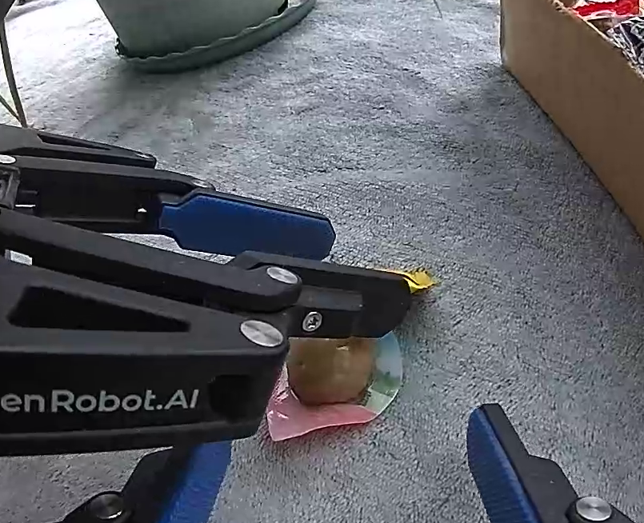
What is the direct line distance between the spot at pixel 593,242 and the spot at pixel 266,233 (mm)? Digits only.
113

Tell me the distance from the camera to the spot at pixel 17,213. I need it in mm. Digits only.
79

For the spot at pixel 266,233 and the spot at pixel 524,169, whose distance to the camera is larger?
spot at pixel 524,169

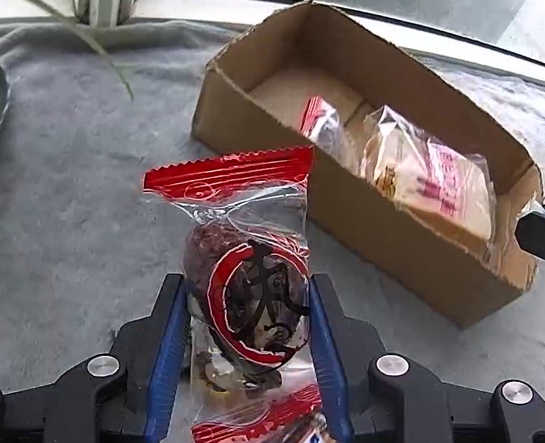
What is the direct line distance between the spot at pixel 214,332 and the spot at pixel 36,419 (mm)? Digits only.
49

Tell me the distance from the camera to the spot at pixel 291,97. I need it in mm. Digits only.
340

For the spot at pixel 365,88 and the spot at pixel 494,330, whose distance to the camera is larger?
spot at pixel 365,88

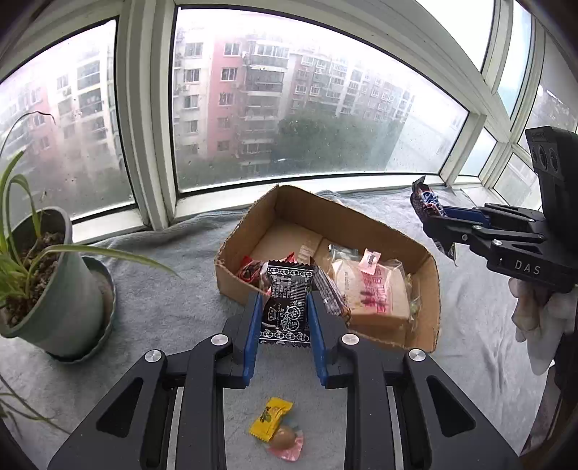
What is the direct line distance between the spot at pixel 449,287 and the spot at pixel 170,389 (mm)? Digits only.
432

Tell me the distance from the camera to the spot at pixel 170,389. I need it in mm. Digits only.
58

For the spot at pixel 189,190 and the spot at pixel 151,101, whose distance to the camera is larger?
spot at pixel 189,190

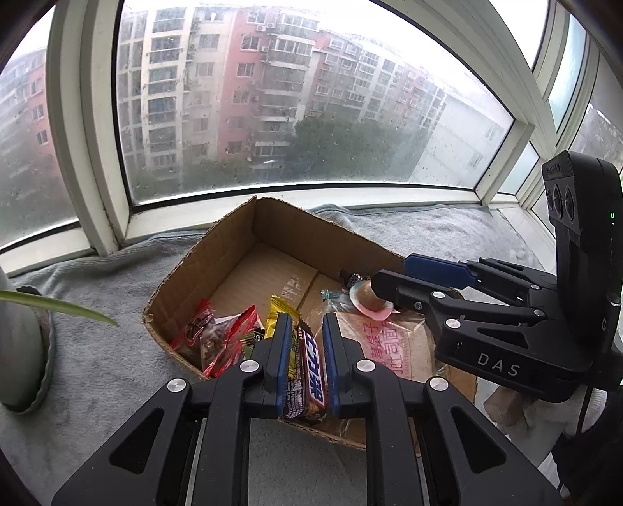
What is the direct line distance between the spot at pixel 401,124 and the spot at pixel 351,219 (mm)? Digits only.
177

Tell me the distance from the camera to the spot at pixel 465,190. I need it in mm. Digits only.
561

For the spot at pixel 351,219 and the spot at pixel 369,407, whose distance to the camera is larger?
spot at pixel 351,219

